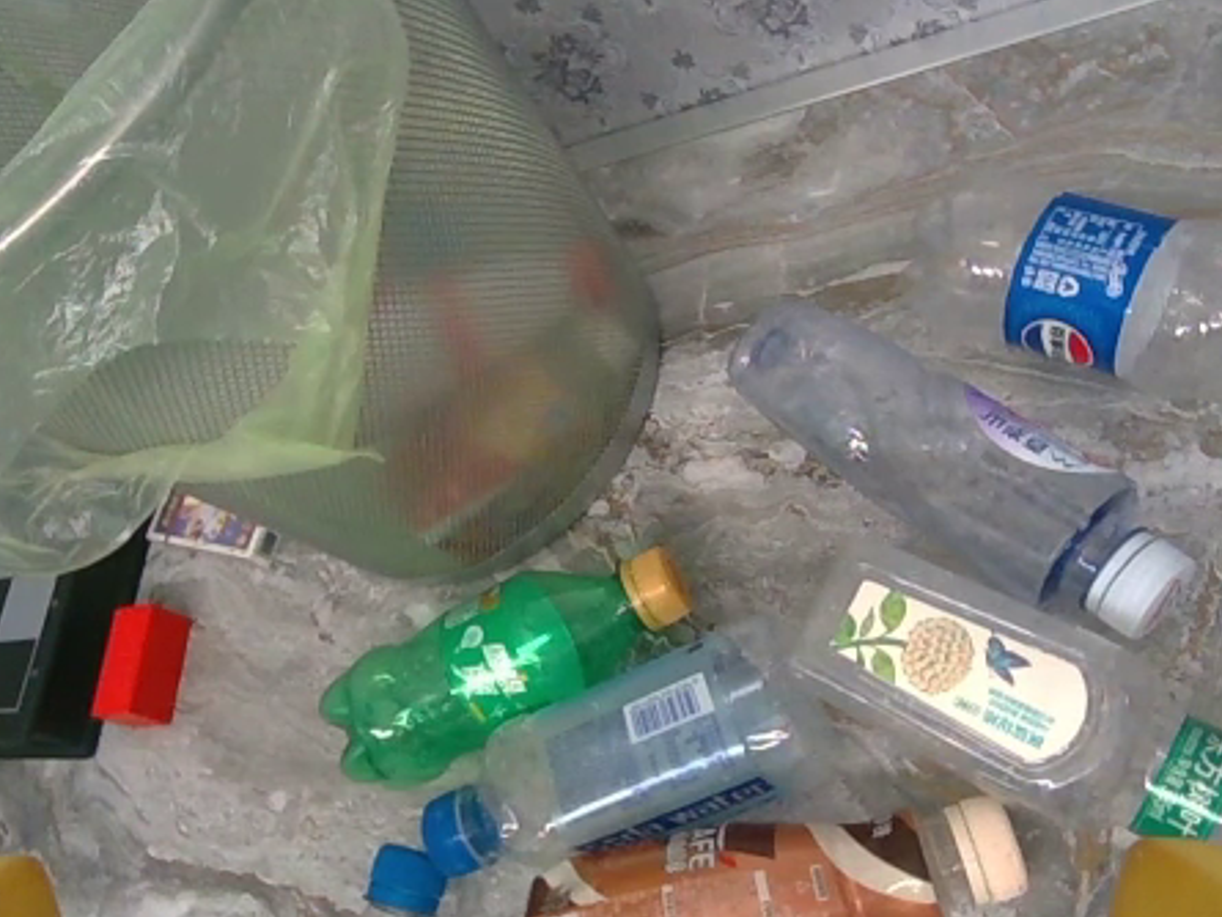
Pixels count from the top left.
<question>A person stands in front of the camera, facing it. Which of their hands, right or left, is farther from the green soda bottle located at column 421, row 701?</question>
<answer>left</answer>
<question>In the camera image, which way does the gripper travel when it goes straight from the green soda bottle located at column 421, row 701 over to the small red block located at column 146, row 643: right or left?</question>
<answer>left</answer>
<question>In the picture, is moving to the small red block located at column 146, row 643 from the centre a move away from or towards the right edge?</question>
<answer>away from</answer>
